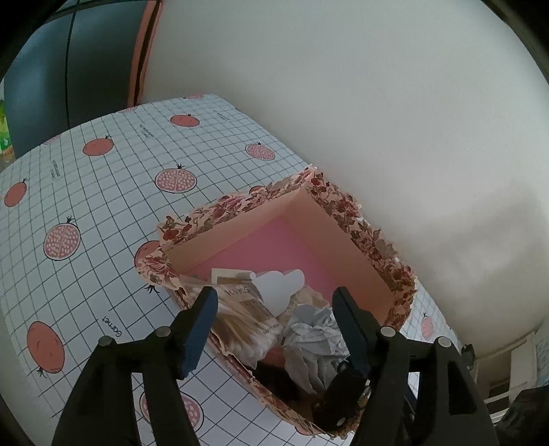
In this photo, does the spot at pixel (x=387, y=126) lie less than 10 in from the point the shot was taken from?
No.
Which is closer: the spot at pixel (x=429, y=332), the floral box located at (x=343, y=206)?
The floral box located at (x=343, y=206).
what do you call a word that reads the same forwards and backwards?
it's called a palindrome, like "level".
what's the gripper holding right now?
it doesn't seem to be holding anything, its black fingers are open over the box.
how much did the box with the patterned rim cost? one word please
unknown
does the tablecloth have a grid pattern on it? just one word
yes
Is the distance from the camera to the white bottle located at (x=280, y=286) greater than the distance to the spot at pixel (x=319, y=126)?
No.
